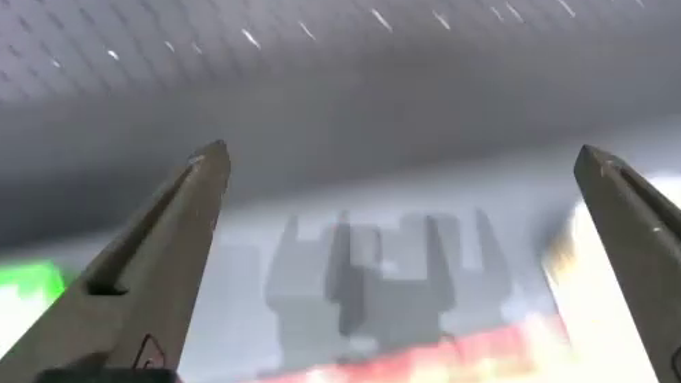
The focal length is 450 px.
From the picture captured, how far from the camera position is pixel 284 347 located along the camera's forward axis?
0.323 meters

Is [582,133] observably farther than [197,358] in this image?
Yes

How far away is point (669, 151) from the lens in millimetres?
366

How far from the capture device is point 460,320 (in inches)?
12.72

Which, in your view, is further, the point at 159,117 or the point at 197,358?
the point at 159,117

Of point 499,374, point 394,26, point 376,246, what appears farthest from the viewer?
point 394,26

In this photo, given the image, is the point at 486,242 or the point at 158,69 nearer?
the point at 486,242

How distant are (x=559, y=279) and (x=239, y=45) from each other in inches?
12.91

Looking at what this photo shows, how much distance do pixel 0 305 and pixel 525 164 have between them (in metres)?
0.371

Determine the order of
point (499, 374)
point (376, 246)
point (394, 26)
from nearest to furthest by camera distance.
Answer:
point (499, 374), point (376, 246), point (394, 26)

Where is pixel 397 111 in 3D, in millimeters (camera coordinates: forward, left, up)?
(414, -54, 73)

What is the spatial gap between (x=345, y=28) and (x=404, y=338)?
27.0 centimetres

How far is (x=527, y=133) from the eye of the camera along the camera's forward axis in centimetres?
39.4

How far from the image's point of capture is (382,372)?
0.311 metres

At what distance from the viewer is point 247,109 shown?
1.396ft

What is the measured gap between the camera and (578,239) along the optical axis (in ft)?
0.881

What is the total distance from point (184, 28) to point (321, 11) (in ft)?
0.380

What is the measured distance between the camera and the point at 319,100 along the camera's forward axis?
1.395 ft

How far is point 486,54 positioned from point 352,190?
0.199 meters

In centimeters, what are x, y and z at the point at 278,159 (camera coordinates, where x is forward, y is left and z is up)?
(40.0, 5.3, 2.7)

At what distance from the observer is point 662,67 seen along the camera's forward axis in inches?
16.09

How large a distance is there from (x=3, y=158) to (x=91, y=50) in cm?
13.0

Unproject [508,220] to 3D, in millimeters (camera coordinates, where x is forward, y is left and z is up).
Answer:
(358, -137, -24)
